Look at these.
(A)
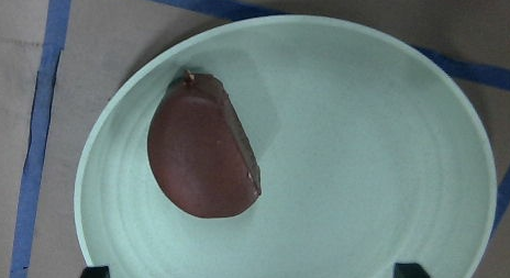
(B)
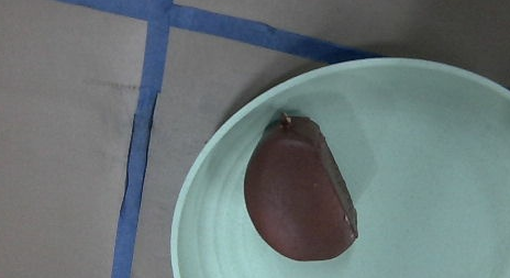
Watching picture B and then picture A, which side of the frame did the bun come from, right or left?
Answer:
Right.
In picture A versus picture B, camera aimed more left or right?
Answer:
Right.
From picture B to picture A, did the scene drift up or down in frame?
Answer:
Up.
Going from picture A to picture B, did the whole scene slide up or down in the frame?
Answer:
Down.
